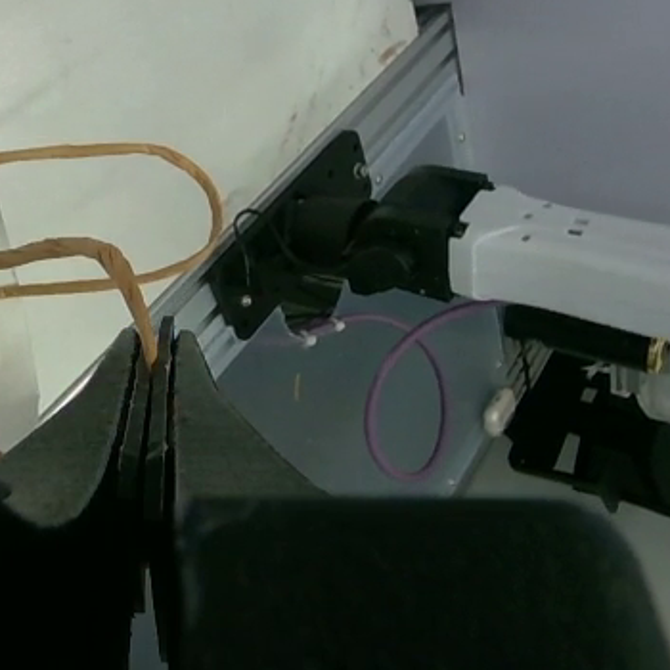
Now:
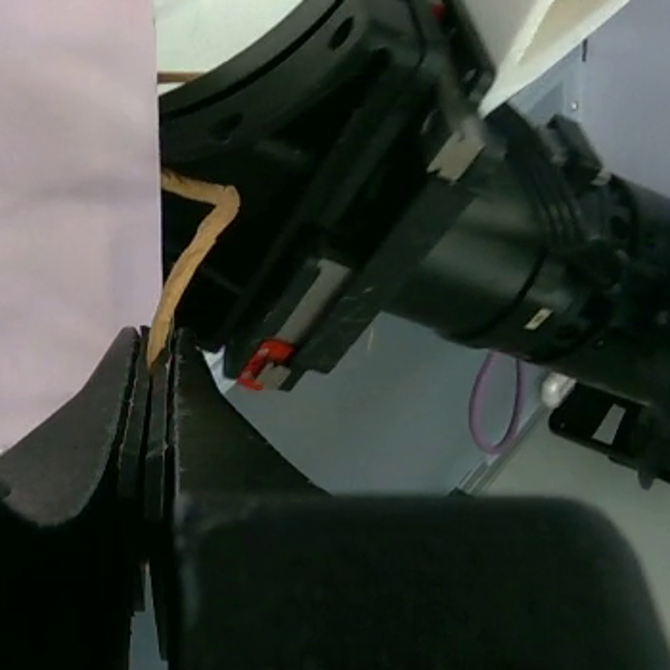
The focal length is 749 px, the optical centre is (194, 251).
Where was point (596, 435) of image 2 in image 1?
[557, 466]
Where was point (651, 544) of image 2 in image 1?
hidden
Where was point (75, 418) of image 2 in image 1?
on the gripper
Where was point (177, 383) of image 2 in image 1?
on the gripper
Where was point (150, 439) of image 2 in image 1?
on the gripper
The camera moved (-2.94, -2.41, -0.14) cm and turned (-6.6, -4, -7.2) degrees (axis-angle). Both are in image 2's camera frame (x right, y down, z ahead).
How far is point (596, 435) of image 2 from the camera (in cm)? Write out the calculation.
In image 1: (557, 466)
Lens distortion: small
Without the rotation = (557, 466) rotated by (6.6, 4, 7.2) degrees = (587, 428)
Parallax in x = 587 - 596 = -9 px, too small to triangulate
Depth by eye ≈ 204.1 cm
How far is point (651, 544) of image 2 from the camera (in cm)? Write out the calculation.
In image 1: hidden, so can't triangulate
Depth by eye ≈ 194.7 cm
